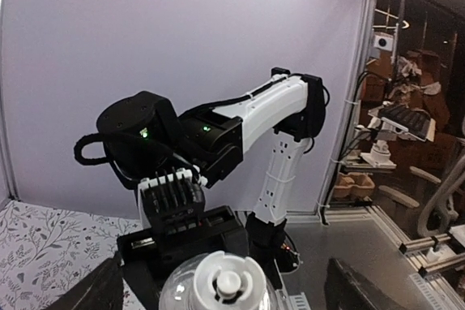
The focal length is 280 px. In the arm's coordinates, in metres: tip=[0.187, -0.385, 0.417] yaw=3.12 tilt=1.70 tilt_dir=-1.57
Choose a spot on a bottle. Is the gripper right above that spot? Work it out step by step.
Bottle: pixel (219, 291)
Going straight down, the gripper lands at: (220, 293)
Error right in the picture ~ 0.000 m
Error up in the picture ~ 0.001 m
Picture right, in the arm's axes = (cos(yaw), sin(yaw)) = (cos(3.12), sin(3.12)) = (-1.000, 0.022)
Picture up, in the arm's axes = (-sin(yaw), cos(yaw)) = (-0.022, -1.000)
Move = error right * picture right + error up * picture up = 0.000 * (-1.000, 0.022) + 0.001 * (-0.022, -1.000) = (0.000, -0.001) m
Target = tip + move = (0.187, -0.385) + (0.000, -0.001) = (0.187, -0.386) m
Length of the move = sqrt(0.000**2 + (-0.001)**2) = 0.001 m
Lined up (within 0.02 m)? 0.001 < 0.02, so yes
